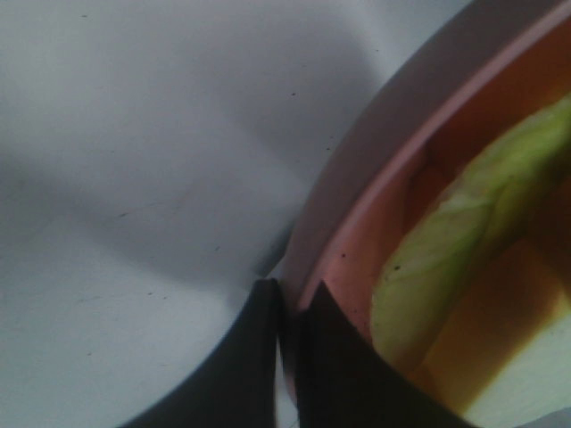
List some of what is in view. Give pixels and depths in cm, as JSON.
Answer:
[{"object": "sandwich", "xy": [463, 222], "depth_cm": 11.3}]

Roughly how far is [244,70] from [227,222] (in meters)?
0.103

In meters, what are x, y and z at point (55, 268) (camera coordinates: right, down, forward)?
(-0.125, 0.039, 0.244)

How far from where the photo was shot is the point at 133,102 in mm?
222

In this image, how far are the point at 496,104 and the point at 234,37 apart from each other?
0.541ft

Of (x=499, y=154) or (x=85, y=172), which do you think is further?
(x=85, y=172)

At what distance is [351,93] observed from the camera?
12.03 inches

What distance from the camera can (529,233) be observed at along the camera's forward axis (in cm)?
11.3

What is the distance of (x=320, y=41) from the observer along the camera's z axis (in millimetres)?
269

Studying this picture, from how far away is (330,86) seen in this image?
11.48 inches

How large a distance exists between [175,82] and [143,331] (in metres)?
0.175

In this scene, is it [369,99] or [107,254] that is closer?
[107,254]

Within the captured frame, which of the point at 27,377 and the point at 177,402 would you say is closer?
the point at 177,402

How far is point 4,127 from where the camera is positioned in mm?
195

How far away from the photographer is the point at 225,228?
0.989ft

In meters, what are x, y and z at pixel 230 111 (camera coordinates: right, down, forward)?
(-0.032, -0.049, 0.257)

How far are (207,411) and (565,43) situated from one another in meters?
0.106

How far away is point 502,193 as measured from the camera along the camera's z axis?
110mm
